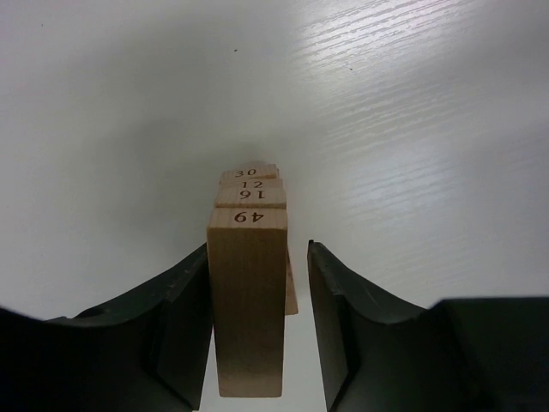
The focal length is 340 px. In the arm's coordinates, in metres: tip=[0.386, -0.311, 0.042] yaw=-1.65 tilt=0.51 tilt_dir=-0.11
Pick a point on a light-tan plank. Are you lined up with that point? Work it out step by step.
Light-tan plank: at (246, 238)
Where the gripper would land: (262, 248)
Gap right in the picture ~ -0.004 m
Gap up in the picture ~ 0.025 m
Picture right, in the arm's axes = (cos(yaw), sin(yaw)) = (cos(-1.65), sin(-1.65)) = (-0.079, -0.997)
Picture up, in the arm's axes = (-sin(yaw), cos(yaw)) = (0.997, -0.079)
Move = gap right * picture right + gap up * picture up = -0.004 * (-0.079, -0.997) + 0.025 * (0.997, -0.079) = (0.025, 0.002) m
Goal = tip + move = (0.386, -0.311) + (0.025, 0.002) = (0.411, -0.309) m
Distance to move = sqrt(0.025**2 + 0.002**2) = 0.025 m
Lined up (within 0.02 m)? 0.025 >= 0.02, so no
